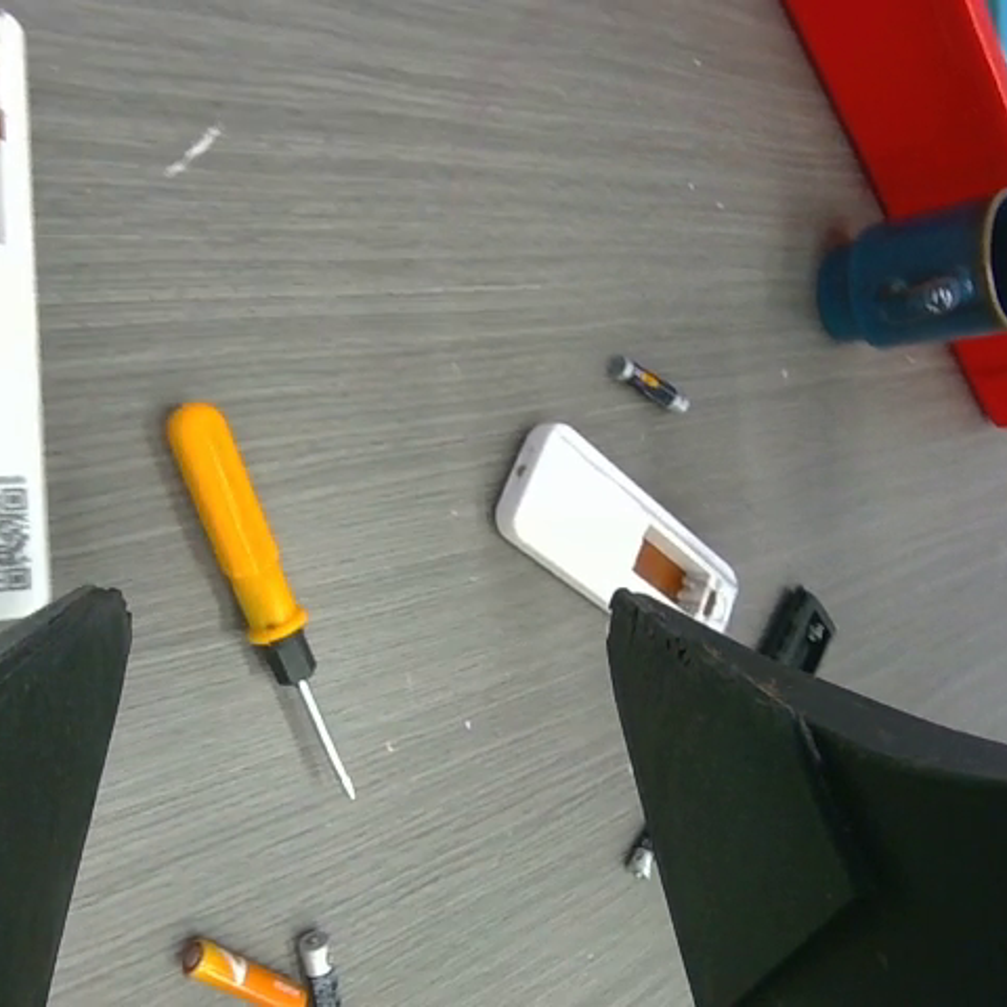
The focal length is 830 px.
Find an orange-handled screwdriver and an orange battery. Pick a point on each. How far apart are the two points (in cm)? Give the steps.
Orange-handled screwdriver: pixel (238, 552), depth ≈ 23.9 cm
Orange battery: pixel (238, 972), depth ≈ 24.5 cm
Offset in the image plane ≈ 12.7 cm
Depth offset = 24.5 − 23.9 = 0.6 cm
Distance = √(offset in the image plane² + depth offset²) = √(12.7² + 0.6²) = 12.7 cm
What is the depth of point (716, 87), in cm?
38.2
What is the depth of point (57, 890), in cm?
11.7
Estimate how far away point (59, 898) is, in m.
0.12
